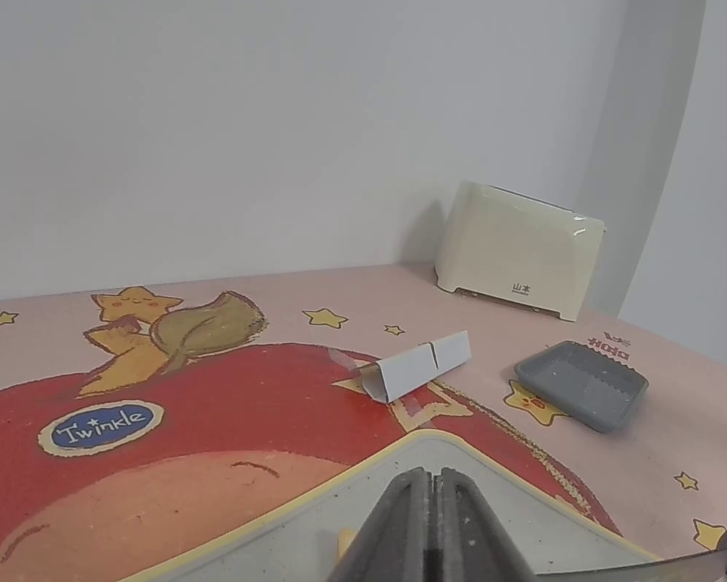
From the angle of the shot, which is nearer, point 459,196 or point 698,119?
point 459,196

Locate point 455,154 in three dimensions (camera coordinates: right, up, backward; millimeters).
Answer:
(157, 241, -636)

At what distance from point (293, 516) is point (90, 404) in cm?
12.9

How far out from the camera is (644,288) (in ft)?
3.702

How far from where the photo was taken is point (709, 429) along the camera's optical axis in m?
0.282

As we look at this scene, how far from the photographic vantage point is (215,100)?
32.6cm

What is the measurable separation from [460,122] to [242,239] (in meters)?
0.426

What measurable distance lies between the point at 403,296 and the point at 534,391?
0.726 feet

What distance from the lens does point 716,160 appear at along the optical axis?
90.1 cm

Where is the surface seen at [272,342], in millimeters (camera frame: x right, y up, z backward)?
(-73, -41, -307)

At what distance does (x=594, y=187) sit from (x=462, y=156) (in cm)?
93.8

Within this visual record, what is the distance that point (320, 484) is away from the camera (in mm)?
182

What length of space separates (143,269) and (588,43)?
4.126ft

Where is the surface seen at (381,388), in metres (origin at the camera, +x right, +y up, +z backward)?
(0.011, -0.068, -0.268)

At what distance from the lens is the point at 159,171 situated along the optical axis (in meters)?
0.318

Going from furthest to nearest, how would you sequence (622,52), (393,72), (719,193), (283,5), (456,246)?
(622,52) → (719,193) → (456,246) → (393,72) → (283,5)

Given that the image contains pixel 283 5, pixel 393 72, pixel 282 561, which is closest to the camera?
pixel 282 561

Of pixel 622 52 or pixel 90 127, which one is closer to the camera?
pixel 90 127

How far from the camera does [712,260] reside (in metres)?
0.955

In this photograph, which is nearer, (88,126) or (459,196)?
(88,126)

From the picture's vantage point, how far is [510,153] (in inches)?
30.75

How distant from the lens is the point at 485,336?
41.6cm

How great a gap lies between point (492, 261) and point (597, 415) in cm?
30.0
